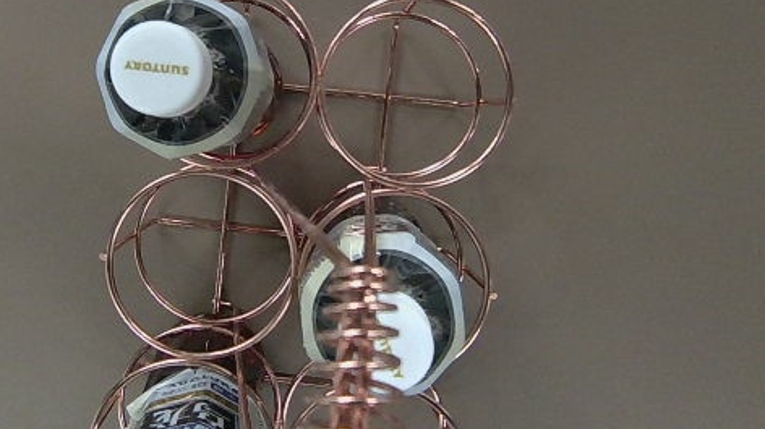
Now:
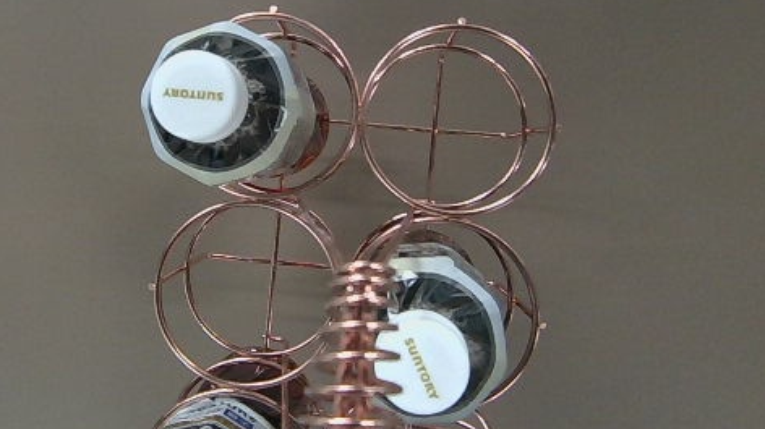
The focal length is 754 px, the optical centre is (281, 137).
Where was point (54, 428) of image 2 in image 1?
[13, 335]
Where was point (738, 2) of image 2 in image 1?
out of view
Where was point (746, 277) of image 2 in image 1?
out of view
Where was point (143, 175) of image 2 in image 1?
hidden
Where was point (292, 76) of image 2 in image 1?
moved
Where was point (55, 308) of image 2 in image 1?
[19, 195]
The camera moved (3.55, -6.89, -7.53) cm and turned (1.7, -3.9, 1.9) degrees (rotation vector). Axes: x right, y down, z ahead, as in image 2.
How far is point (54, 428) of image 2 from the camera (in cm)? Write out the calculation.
In image 1: (13, 335)
Lens distortion: small
Without the rotation = (13, 335) rotated by (-1.7, 3.9, -1.9) degrees = (74, 362)
Shift in y = 362 - 428 = -66 px
Pixels from centre = 362 - 137 = 225 px
Depth = (focal length · move down - pixels from centre · move ahead) / shift = (754 · (-6.89) - 225 · (-7.53)) / (-66) = (-5195.06 - (-1694.25)) / (-66) = -3500.81 / (-66) = 53.0 cm
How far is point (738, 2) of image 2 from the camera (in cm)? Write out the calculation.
In image 1: out of view, so can't triangulate
Depth by eye ≈ 49.9 cm
